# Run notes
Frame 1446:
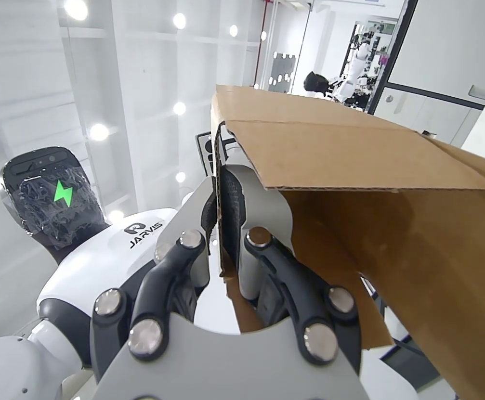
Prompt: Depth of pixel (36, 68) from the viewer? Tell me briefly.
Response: Somewhere near 7.8 feet.

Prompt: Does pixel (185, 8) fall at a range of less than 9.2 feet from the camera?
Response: nope

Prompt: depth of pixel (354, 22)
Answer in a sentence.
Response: It's roughly 18.4 feet from the lens.

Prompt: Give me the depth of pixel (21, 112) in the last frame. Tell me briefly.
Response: Approximately 7.8 feet.

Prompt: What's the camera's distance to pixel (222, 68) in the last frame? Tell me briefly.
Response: 17.6 feet from the camera.

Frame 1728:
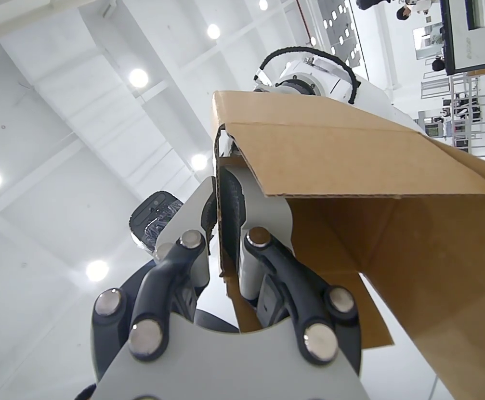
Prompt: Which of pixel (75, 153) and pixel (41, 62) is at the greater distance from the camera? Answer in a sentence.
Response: Pixel (75, 153) is further.

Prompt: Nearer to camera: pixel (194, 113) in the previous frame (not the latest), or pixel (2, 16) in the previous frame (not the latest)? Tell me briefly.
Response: pixel (2, 16) in the previous frame (not the latest)

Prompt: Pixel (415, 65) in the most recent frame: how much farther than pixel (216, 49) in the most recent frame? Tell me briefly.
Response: Approximately 3.7 feet.

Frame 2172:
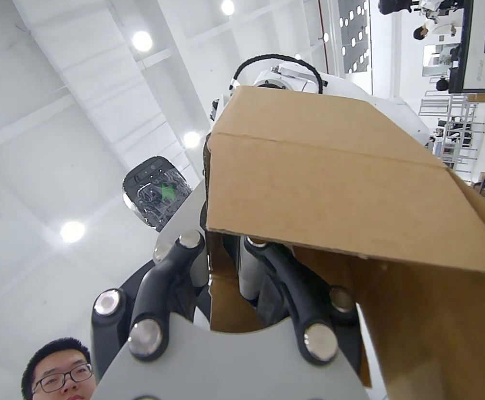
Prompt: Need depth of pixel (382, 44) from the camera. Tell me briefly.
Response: 17.6 feet, roughly.

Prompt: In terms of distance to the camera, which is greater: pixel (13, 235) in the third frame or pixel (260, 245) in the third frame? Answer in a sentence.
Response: Pixel (13, 235) in the third frame is more distant.

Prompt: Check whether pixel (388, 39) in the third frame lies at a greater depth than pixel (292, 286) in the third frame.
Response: yep

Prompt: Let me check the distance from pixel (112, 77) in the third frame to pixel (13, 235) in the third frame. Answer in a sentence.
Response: I get 8.2 feet.

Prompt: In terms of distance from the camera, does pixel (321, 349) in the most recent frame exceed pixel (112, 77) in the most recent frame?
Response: nope

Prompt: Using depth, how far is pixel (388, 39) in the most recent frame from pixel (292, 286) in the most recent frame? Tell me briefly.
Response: Close to 24.2 feet.

